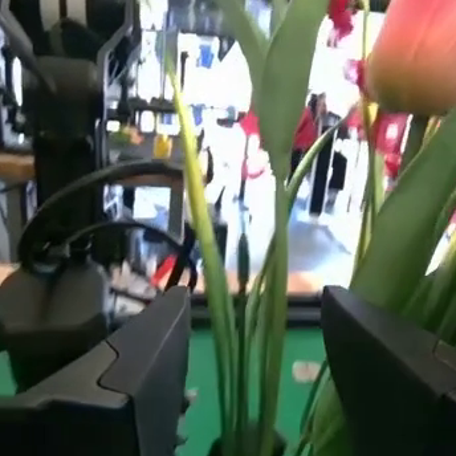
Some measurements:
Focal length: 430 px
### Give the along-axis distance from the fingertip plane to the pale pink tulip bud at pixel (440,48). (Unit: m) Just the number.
0.010

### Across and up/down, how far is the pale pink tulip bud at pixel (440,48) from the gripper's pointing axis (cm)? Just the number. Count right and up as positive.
3.8, 6.1

